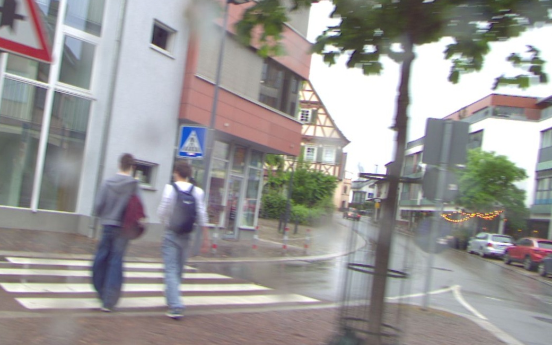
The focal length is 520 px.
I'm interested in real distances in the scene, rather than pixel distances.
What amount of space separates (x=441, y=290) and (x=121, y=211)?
954 cm

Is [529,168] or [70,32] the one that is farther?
[529,168]

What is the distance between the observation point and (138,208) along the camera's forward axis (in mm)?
5953

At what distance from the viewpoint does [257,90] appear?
1774 centimetres

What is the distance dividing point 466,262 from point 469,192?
11409 millimetres

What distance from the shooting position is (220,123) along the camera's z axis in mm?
15760

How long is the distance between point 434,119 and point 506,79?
4037 mm

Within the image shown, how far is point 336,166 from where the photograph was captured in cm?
4363

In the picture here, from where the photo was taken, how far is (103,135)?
12.5 m

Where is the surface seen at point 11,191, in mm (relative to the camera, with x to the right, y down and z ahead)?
(-6858, 465, 12722)

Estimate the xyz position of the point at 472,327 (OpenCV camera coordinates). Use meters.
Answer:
(2.85, 2.22, 8.32)

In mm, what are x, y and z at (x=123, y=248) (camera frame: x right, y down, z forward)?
(-1792, 858, 5947)

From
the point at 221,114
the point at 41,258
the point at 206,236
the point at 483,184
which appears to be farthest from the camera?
the point at 483,184

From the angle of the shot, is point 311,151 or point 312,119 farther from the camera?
point 311,151

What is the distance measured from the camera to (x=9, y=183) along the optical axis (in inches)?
484

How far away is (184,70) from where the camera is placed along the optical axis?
14535mm

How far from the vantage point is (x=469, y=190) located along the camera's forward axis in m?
36.4

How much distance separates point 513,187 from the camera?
1480 inches

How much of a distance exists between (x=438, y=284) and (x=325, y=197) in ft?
83.3

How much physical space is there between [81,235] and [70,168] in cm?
223

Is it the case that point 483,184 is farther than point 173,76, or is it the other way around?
point 483,184

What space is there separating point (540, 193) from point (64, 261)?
1578 inches

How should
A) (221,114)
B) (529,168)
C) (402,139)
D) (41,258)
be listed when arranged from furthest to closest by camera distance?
(529,168) → (221,114) → (41,258) → (402,139)
